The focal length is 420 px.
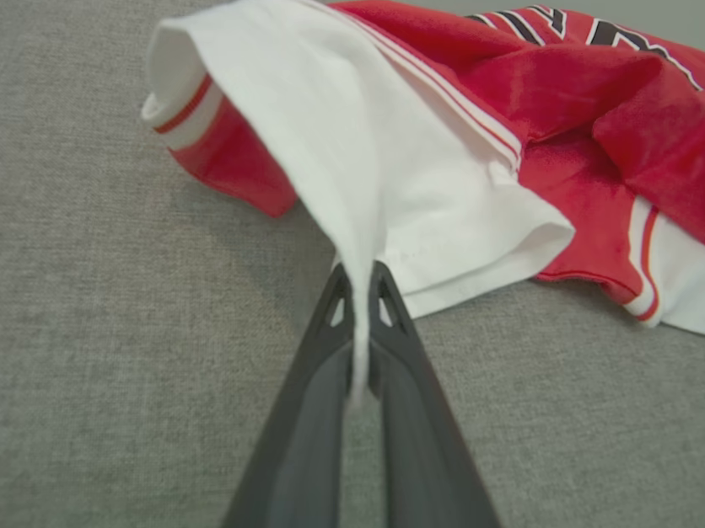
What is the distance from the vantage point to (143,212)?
0.404ft

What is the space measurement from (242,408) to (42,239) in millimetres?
73

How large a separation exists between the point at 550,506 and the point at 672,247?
0.120 meters

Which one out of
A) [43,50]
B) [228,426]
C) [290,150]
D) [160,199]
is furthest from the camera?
[43,50]

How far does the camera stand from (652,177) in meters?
0.173

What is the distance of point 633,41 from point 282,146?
0.828 feet

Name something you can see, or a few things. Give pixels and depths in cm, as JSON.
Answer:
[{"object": "jersey", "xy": [652, 114], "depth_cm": 15.5}]

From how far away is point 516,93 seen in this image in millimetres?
165

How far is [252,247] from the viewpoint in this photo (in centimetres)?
12.7

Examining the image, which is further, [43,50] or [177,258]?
[43,50]

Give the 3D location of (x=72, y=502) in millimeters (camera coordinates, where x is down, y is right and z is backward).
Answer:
(51, -60, -86)

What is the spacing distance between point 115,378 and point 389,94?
11.2 centimetres

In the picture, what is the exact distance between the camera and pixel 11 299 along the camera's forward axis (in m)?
0.102

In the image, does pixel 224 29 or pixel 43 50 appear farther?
pixel 43 50

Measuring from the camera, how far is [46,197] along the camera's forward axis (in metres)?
0.118

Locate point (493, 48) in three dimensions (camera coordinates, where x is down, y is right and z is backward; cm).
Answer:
(-8.7, 5.7, -16.2)

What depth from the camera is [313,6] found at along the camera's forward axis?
0.120m

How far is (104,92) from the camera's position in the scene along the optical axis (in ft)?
0.476
